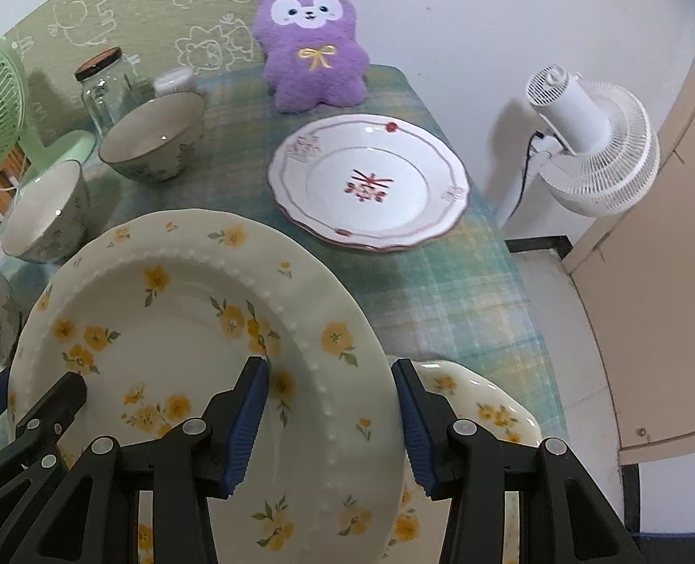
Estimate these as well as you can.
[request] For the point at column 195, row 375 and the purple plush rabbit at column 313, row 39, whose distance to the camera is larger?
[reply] purple plush rabbit at column 313, row 39
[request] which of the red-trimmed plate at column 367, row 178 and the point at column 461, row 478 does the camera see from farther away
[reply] red-trimmed plate at column 367, row 178
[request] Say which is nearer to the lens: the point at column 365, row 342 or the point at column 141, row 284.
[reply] point at column 365, row 342
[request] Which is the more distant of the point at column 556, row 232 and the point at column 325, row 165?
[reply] point at column 556, row 232
